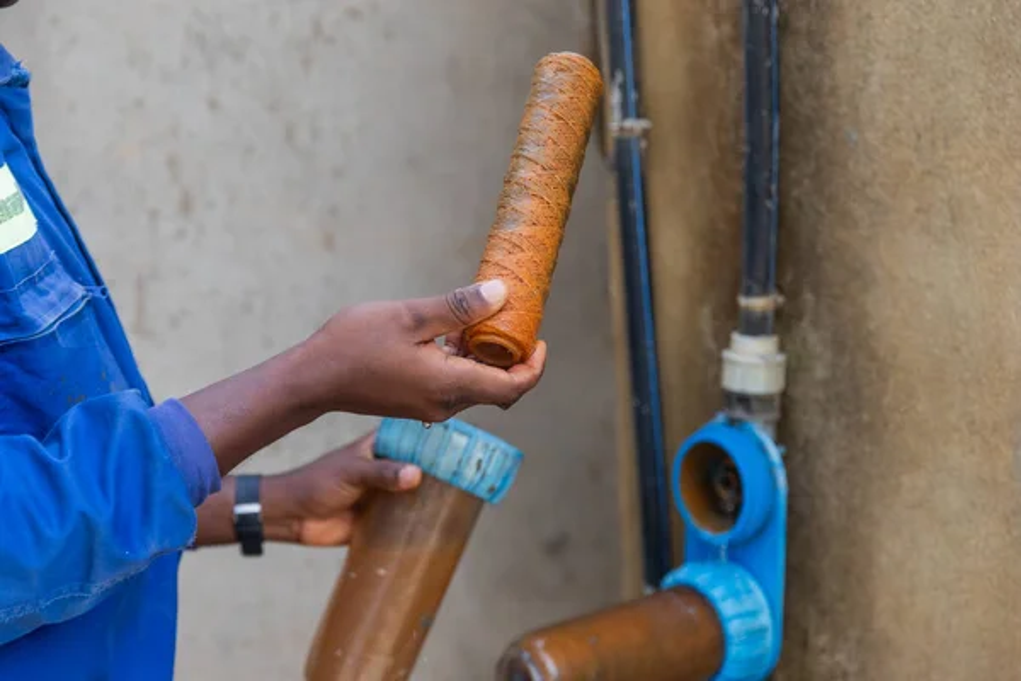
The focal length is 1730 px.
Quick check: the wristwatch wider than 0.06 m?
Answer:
no
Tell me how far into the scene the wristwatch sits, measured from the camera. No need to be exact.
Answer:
1.5 m
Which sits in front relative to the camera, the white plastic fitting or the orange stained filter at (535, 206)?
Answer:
the orange stained filter
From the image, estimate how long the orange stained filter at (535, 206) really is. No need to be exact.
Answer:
0.2 m
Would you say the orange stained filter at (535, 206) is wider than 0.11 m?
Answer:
no
